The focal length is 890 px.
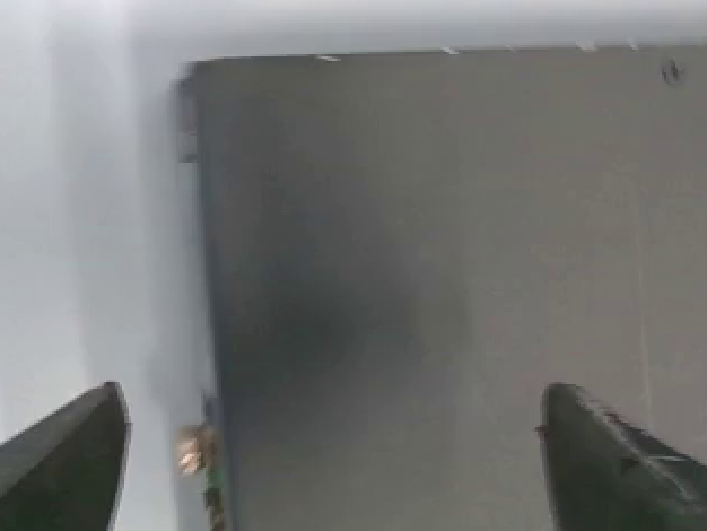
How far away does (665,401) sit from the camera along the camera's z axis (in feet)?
0.641

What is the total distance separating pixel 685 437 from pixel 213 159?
0.121 m

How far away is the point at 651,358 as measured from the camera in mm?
193

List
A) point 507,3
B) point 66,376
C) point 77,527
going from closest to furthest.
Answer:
point 77,527 < point 66,376 < point 507,3

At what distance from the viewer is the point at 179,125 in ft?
0.654

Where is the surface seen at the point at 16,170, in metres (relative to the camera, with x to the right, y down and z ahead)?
(-0.074, -0.021, 0.193)

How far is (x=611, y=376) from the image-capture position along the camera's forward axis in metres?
0.191

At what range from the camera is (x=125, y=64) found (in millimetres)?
198

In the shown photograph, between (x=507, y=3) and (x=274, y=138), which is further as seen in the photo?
(x=507, y=3)

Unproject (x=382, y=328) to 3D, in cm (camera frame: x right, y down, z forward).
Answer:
(0.6, 1.3, 17.9)

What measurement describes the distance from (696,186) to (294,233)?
0.292 feet

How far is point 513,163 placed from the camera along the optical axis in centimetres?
18.3

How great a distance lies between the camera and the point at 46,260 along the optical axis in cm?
19.7

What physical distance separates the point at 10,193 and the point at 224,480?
0.079 m

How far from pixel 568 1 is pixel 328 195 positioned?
0.313ft

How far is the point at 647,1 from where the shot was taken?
0.768 ft

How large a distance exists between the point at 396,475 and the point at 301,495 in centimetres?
2.0

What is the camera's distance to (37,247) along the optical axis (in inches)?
7.70

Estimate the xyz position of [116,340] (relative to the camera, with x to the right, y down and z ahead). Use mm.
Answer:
(-54, 17, 201)

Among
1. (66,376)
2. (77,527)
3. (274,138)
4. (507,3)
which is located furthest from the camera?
(507,3)

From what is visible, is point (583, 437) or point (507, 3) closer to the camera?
point (583, 437)

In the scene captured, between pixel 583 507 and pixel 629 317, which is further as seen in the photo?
pixel 629 317

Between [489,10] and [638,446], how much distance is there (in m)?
0.137
